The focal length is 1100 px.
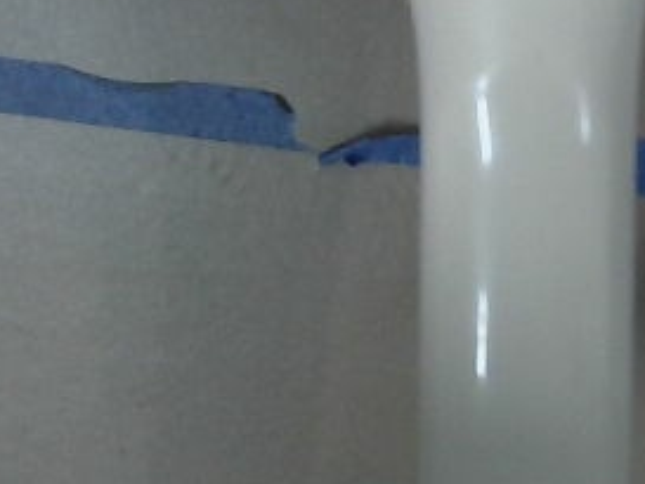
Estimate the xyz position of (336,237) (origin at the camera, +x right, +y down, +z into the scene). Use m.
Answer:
(0.003, -0.001, 0.190)

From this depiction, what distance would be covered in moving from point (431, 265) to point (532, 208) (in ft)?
0.047

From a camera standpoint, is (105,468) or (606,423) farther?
(105,468)

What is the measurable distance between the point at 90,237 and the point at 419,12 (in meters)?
0.097

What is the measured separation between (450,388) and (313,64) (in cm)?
7.0

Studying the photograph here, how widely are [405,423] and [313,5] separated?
8.0 cm

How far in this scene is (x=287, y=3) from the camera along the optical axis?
17.2 cm

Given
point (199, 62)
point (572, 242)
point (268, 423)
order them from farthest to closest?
point (268, 423), point (199, 62), point (572, 242)

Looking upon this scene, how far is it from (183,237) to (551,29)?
98 millimetres

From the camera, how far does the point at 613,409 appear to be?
122mm

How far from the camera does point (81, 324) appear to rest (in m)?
0.209

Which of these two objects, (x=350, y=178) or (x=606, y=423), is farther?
(x=350, y=178)

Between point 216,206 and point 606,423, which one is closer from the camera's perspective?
point 606,423

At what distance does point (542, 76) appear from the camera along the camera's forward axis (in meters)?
0.114

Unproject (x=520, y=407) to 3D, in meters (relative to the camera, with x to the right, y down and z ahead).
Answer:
(0.022, 0.018, 0.121)

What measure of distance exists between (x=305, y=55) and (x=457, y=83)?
6.1cm

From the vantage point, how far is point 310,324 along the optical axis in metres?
0.199

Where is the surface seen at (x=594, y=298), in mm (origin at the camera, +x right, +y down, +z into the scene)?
(30, 6, 118)

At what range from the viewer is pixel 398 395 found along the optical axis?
20.2 cm

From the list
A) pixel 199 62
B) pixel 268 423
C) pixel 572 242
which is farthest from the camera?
pixel 268 423

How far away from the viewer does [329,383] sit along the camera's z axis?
0.204 m

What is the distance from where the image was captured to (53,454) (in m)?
0.224

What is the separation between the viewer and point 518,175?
0.383 ft
